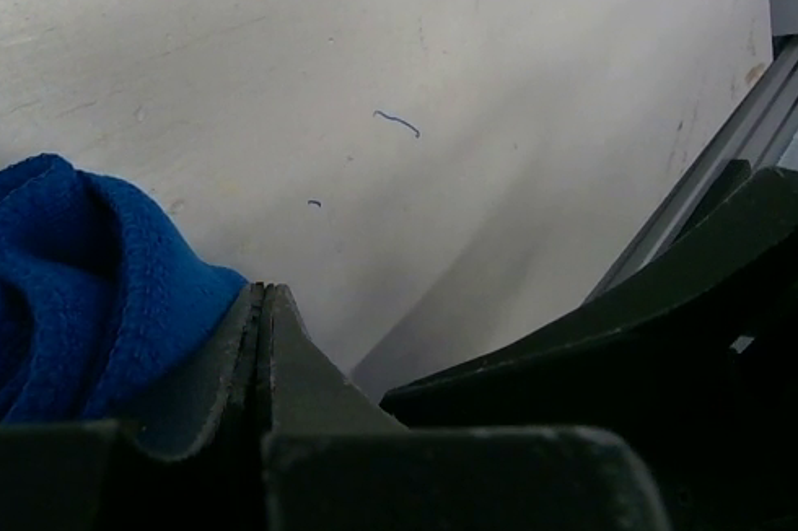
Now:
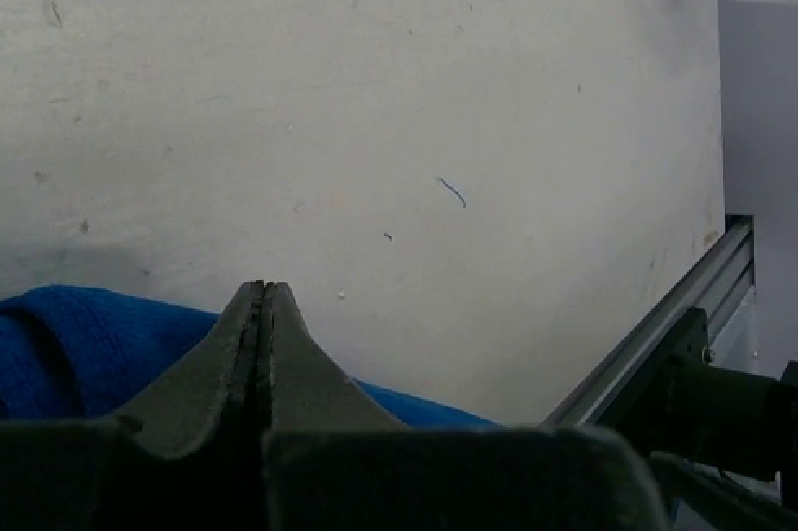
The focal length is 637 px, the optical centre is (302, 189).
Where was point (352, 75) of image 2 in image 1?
[224, 19]
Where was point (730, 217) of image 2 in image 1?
[779, 40]
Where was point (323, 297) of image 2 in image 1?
hidden
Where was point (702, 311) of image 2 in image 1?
[745, 163]
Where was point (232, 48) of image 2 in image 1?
[25, 36]
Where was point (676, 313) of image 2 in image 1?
[714, 170]
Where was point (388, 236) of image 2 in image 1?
[315, 203]
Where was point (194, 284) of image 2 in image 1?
hidden
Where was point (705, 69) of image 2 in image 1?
out of view
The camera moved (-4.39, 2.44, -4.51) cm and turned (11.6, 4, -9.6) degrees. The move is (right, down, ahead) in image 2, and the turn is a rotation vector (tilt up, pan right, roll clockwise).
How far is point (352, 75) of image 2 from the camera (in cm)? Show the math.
Same point in image 1: (224, 19)
Lens distortion: small
With the camera's turn undone = (224, 19) rotated by (-11.6, -4, 9.6) degrees = (200, 136)
Disparity in x = 200 − 352 = -152 px
Pixels from centre = 200 − 302 = -102 px
Depth = (focal length × move right − pixels from centre × move ahead) / disparity = (637 × (-4.39) − (-102) × (-4.51)) / (-152) = (-2796.43 − 460.02) / (-152) = -3256.45 / (-152) = 21.4 cm
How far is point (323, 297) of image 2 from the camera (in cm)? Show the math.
Same point in image 1: hidden, so can't triangulate
Depth by eye ≈ 20.7 cm
